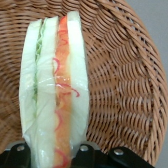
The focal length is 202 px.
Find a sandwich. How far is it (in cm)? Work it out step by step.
Location: (54, 107)
Edges: (19, 104), (89, 98)
Size in the image = sqrt((89 - 19)**2 + (104 - 98)**2) = 70 px
Real size ~ 4.7 cm
Distance from the camera = focal length * real size / size in the image = 202 * 4.7 / 70 = 13.6 cm
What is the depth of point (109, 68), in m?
0.236
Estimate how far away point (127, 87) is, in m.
0.228
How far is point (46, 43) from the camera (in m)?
0.149
